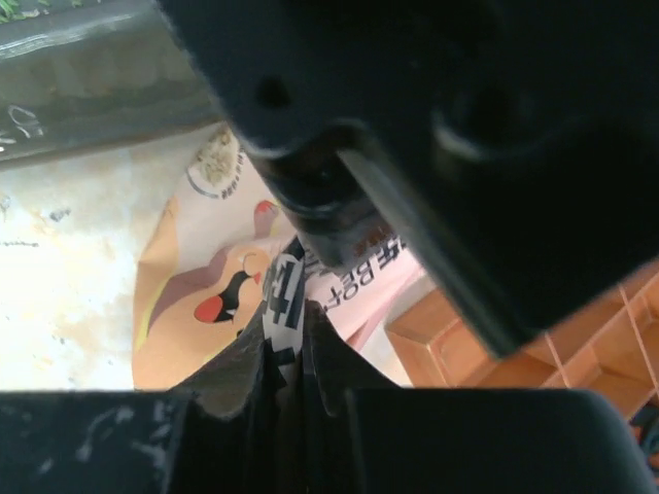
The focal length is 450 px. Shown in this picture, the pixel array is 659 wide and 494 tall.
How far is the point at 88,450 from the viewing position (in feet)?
0.098

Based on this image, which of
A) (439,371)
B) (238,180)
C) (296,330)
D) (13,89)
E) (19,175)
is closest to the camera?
(296,330)

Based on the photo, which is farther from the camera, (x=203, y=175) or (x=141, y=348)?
(x=203, y=175)

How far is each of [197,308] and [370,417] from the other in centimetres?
14.7

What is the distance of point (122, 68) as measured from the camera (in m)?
0.154

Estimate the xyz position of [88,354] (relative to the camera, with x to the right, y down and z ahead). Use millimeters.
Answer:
(-133, 59, 236)

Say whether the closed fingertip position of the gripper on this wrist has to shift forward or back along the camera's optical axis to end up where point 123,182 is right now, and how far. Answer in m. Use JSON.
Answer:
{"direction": "forward", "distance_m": 0.092}

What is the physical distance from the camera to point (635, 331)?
0.365 meters

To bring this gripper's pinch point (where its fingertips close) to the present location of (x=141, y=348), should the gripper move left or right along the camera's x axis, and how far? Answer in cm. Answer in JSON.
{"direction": "left", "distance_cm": 6.0}

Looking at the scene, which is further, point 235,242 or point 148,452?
point 235,242

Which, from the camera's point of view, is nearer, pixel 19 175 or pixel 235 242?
pixel 235 242

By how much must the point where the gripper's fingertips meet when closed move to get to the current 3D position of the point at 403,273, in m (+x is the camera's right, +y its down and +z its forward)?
(0.042, -0.011, 0.035)

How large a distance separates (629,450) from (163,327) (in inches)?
6.26

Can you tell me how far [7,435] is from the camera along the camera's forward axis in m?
0.030

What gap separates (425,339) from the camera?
0.944 feet

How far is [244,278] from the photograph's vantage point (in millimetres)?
166

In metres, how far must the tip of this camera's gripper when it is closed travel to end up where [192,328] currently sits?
0.044

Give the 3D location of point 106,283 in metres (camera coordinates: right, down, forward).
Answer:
(-0.123, 0.020, 0.238)

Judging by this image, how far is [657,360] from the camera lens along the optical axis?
39.9 cm

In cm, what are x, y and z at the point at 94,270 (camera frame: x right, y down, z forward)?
(-12.9, 1.3, 23.5)

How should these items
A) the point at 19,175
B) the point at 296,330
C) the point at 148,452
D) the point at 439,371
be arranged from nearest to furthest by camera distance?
1. the point at 148,452
2. the point at 296,330
3. the point at 19,175
4. the point at 439,371

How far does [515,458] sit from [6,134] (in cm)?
19.1

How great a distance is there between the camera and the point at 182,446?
31 mm

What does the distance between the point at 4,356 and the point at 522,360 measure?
346 millimetres

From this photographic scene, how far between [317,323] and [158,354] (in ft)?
0.258

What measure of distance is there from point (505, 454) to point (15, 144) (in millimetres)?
191

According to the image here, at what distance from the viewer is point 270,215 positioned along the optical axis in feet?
0.574
